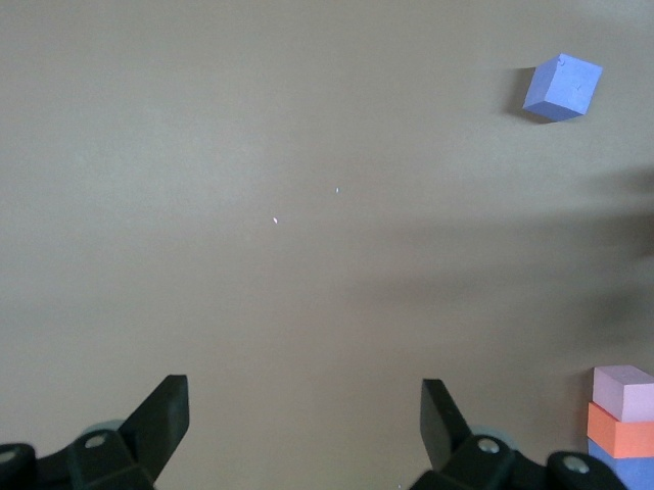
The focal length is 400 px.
Q: I want to know how far the spot at column 115, row 332 is from the camera. I need it in centimetres. Leave out the unit.
A: 59.9
Q: What is the true 3D distance from the spot at column 313, row 48 to the spot at column 115, row 332 (centimetres)? Leave out the unit.
A: 51.0
Q: quick q: the spot at column 396, row 359 under 100 centimetres from the cam? (yes/no)
A: yes
Q: whether the spot at column 627, row 231 is farther from the viewer than the spot at column 520, row 463
(yes/no)
A: yes
Q: Depth of the spot at column 109, row 156 from the viewer (centimetres)? Leave out the unit.
A: 56.2
